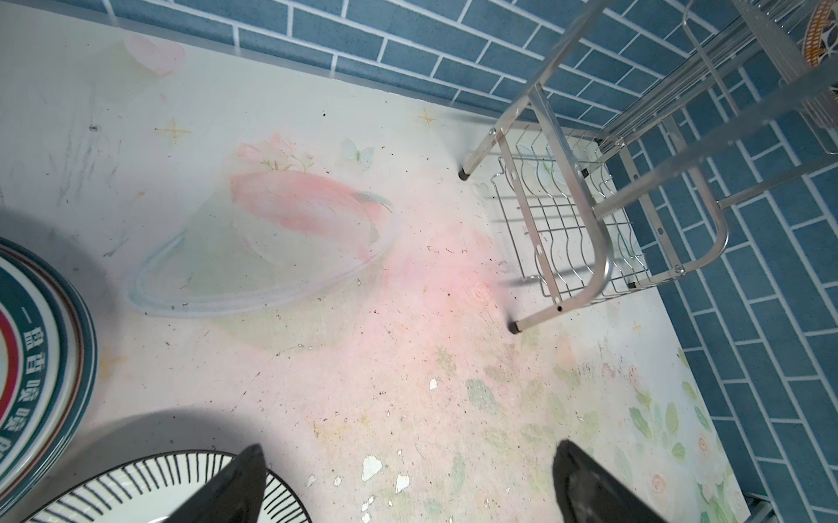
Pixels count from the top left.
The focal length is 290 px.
Input: Moving the black-striped plate at pixel (138, 493) toward the dish rack at pixel (589, 224): is that a move to the left or to the right in this view?
Output: right
Input: Does a forward translation of 10 cm leave the gripper's fingertips short of the point level with the dish rack at pixel (589, 224)? Return a boolean.
Output: true
Input: Within the camera frame, is the dish rack at pixel (589, 224) situated up or down from the black-striped plate at pixel (138, 493)?
Output: up
Input: If the gripper were moved 7.8 cm forward, would its fingertips stop short of the black-striped plate at pixel (138, 493)? Return a boolean.
Output: false
